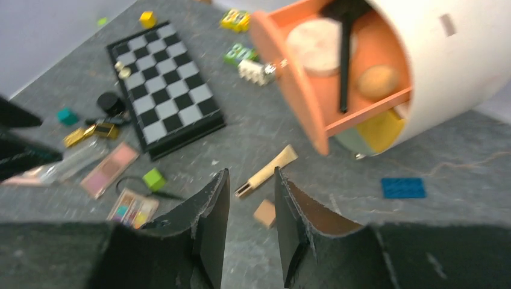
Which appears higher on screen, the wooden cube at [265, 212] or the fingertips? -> the fingertips
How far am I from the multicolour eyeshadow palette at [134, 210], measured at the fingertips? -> 0.367 m
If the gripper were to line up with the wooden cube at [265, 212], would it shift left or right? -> right
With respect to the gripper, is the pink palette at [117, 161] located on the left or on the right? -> left
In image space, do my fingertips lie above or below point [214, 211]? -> above
